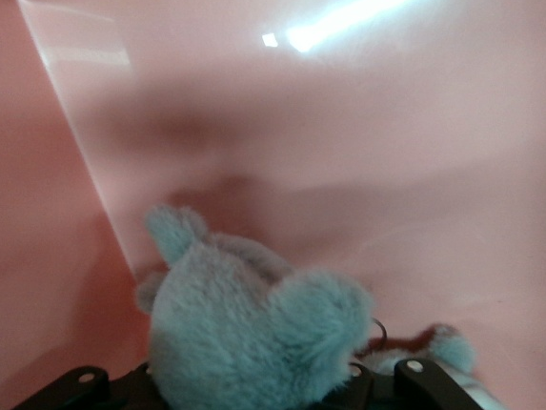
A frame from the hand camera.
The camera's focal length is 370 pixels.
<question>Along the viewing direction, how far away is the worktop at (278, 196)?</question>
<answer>no worktop in view</answer>
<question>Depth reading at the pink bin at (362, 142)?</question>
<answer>6.1 in</answer>
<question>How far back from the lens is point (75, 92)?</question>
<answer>6.0 in</answer>
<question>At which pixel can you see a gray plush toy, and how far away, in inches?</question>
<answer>(252, 338), 3.8 in</answer>
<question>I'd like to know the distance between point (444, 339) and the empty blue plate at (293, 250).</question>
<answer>not in the image</answer>
